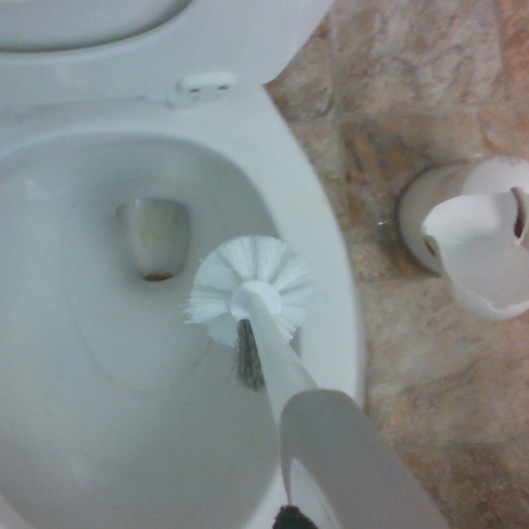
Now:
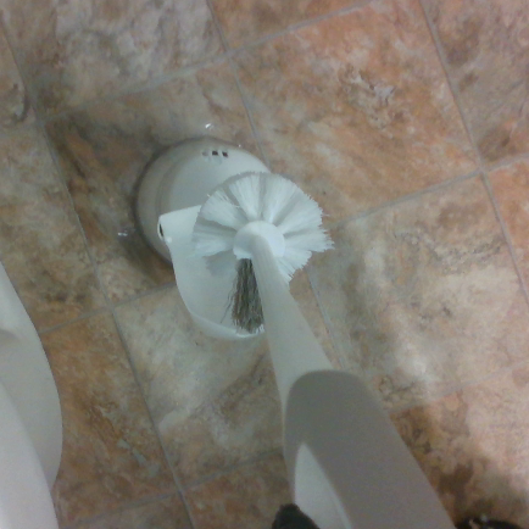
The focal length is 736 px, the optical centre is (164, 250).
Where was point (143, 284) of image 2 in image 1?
[387, 271]
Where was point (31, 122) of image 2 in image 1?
[329, 118]
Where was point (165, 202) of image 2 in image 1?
[456, 187]
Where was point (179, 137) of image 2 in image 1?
[451, 159]
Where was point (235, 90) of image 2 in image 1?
[509, 133]
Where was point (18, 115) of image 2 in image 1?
[321, 111]
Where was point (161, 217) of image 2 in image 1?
[437, 206]
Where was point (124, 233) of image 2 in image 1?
[383, 224]
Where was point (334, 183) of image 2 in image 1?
out of view
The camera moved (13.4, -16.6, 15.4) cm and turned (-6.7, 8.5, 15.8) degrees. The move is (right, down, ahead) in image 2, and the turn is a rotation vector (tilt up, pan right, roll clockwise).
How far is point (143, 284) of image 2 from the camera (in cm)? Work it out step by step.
Same point in image 1: (387, 271)
Lens distortion: small
Corrected for the turn = (387, 271) rotated by (6.7, -8.5, -15.8) degrees = (260, 141)
Shift in y = 141 - 284 = -143 px
Pixels from centre = 141 - 250 = -109 px
Depth = (focal length * move down - pixels from centre * move ahead) / shift = (736 * (-16.6) - (-109) * 15.4) / (-143) = (-12217.6 - (-1678.6)) / (-143) = -10539 / (-143) = 73.7 cm
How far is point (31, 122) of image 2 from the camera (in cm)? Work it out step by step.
Same point in image 1: (329, 118)
Lens distortion: small
Corrected for the turn = (329, 118) rotated by (6.7, -8.5, -15.8) degrees = (168, 5)
Shift in x = 168 - 31 = 137 px
Pixels from centre = 168 - 164 = 4 px
Depth = (focal length * move right - pixels from centre * move ahead) / shift = (736 * 13.4 - 4 * 15.4) / 137 = (9862.4 - 61.6) / 137 = 9800.8 / 137 = 71.5 cm
